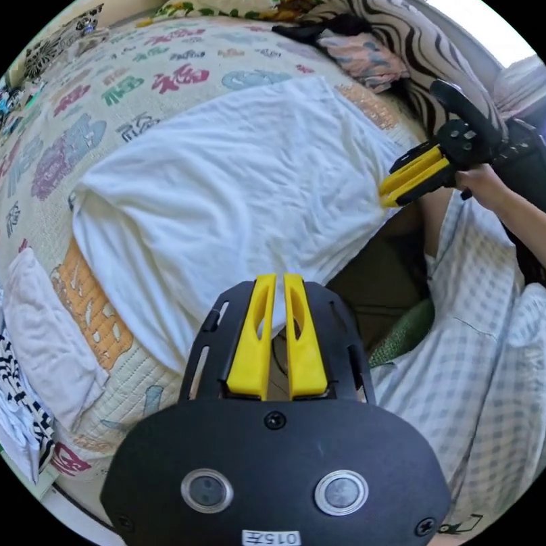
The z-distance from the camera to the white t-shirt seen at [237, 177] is 8in.
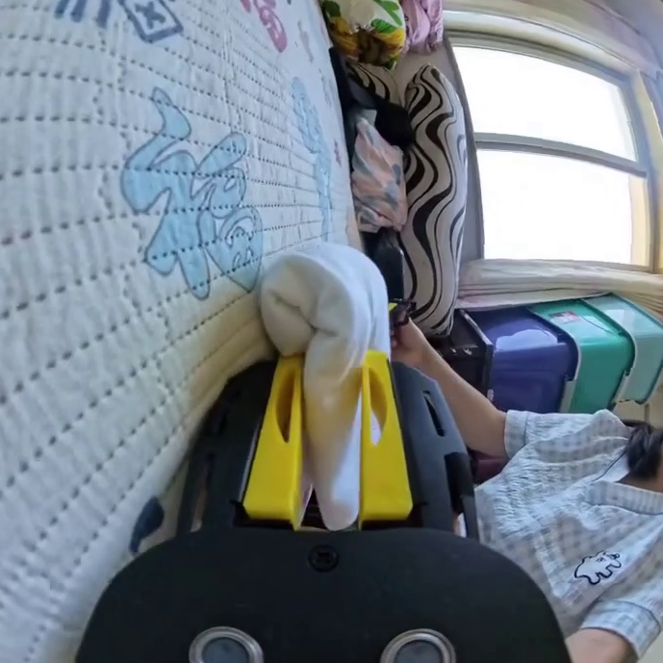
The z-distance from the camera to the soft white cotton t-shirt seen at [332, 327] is 4in.
